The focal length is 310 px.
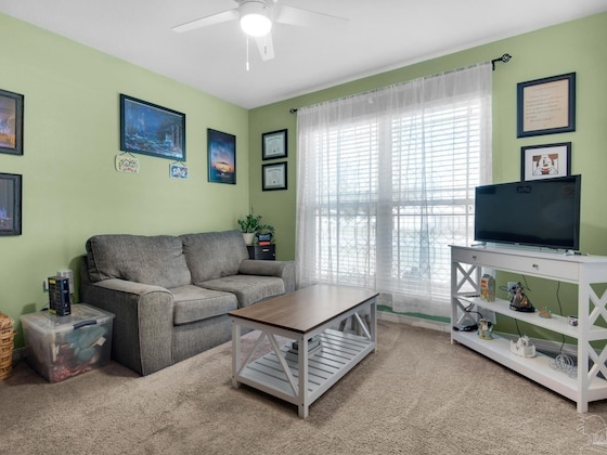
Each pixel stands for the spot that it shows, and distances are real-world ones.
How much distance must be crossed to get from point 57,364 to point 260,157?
3155 mm

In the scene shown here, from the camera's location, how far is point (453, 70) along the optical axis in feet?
9.66

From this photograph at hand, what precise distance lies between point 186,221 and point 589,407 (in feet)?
12.2

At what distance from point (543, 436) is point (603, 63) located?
8.72 feet

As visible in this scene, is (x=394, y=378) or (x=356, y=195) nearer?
(x=394, y=378)

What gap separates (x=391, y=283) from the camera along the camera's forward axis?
10.7 ft

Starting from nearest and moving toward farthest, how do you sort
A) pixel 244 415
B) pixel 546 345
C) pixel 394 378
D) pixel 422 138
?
pixel 244 415, pixel 394 378, pixel 546 345, pixel 422 138

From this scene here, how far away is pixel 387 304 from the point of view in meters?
3.34

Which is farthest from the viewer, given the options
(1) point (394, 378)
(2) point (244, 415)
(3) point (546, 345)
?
(3) point (546, 345)

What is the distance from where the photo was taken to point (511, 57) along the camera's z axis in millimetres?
2723

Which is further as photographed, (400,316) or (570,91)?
(400,316)

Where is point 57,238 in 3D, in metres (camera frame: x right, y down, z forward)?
(-2.08, 0.10, 2.61)

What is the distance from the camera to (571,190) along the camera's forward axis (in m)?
2.03

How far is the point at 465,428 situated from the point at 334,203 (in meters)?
2.48

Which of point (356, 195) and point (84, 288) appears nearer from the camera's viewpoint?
point (84, 288)

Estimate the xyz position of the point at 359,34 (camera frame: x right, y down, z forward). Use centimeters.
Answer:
(47, -165, 265)

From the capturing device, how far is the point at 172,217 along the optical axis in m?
3.52

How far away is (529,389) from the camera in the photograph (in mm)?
1993

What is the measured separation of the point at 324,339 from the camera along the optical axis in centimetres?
256

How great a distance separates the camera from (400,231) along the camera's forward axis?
323 centimetres

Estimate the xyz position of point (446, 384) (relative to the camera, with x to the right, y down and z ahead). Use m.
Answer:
(0.94, 1.03, 2.07)

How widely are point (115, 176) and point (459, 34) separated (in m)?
3.39

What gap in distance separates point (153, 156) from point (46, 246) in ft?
4.27
